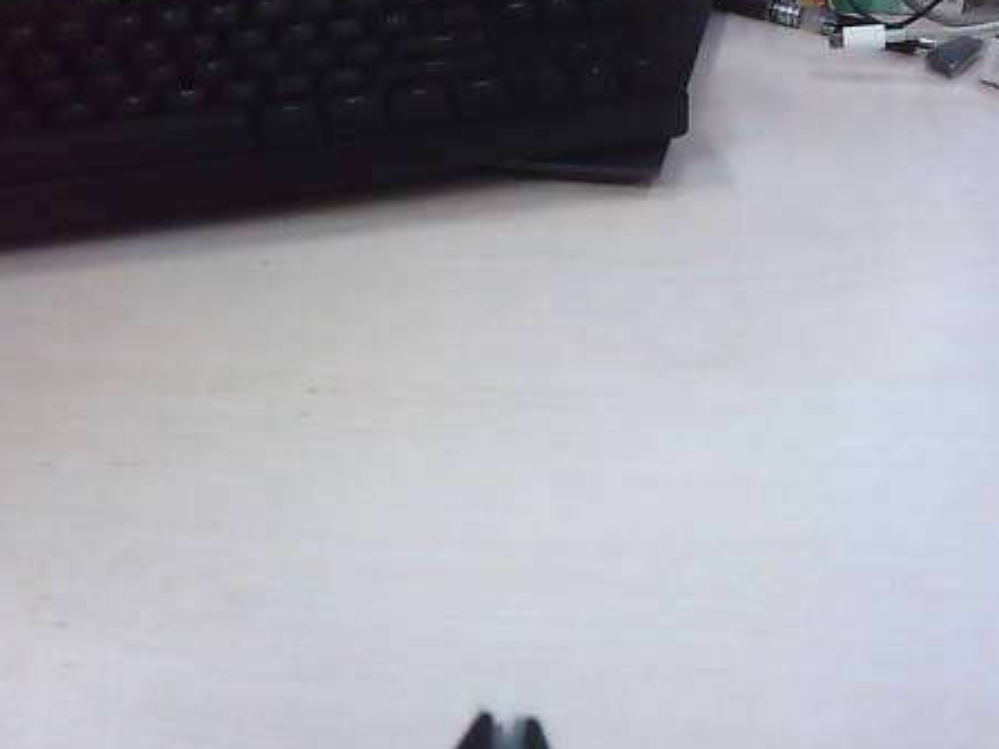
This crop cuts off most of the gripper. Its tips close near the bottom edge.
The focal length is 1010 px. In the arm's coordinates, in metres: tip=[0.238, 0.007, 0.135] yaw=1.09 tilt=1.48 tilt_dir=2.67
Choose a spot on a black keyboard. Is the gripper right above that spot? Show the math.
Black keyboard: at (255, 81)
Where the gripper would land: below the image
Error right in the image ≈ -0.130 m
Error up in the image ≈ 0.314 m
Image right, in the arm's axes = (cos(yaw), sin(yaw)) = (cos(1.09), sin(1.09)) = (0.462, 0.887)
Image up, in the arm's axes = (-sin(yaw), cos(yaw)) = (-0.887, 0.462)
Move = error right * image right + error up * image up = -0.130 * (0.462, 0.887) + 0.314 * (-0.887, 0.462) = (-0.339, 0.030) m
Target = tip + move = (0.238, 0.007) + (-0.339, 0.030) = (-0.101, 0.037) m
Distance to move = sqrt((-0.339)^2 + 0.030^2) = 0.340 m
Lined up (within 0.02 m)? 0.340 >= 0.02, so no
